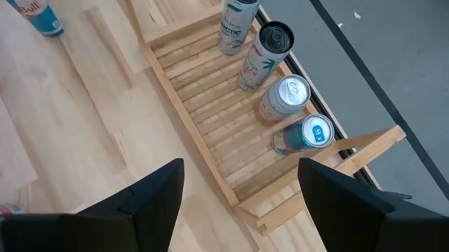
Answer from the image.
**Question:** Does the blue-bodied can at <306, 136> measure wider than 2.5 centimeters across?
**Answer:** yep

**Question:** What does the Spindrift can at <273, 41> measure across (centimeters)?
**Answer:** 5.1

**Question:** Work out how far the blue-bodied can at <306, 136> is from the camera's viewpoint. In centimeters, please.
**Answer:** 33.9

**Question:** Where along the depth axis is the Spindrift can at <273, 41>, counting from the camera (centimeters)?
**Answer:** 34.2

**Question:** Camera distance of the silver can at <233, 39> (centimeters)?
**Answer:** 43.9

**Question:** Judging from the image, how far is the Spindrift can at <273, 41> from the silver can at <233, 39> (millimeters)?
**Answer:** 119

